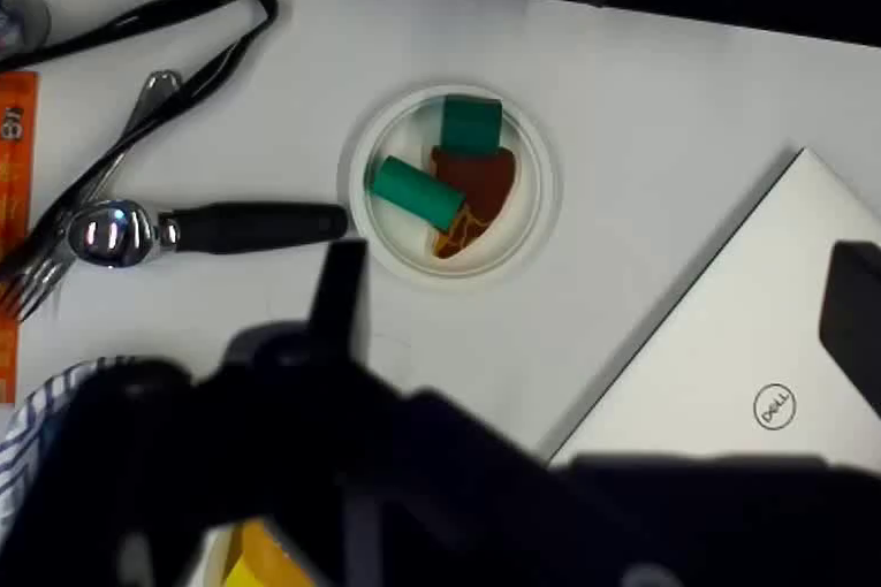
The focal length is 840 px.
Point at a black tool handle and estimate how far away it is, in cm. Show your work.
Position in the image: (232, 226)
Endpoints: (160, 231), (347, 222)
Apparent size = sqrt((347 - 160)**2 + (231 - 222)**2) = 187 px
True size ~ 12.5 cm
Depth = focal length * true size / apparent size = 840 * 12.5 / 187 = 56.1 cm
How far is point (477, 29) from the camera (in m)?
0.625
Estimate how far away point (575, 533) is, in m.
0.074
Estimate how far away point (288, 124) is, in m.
0.600
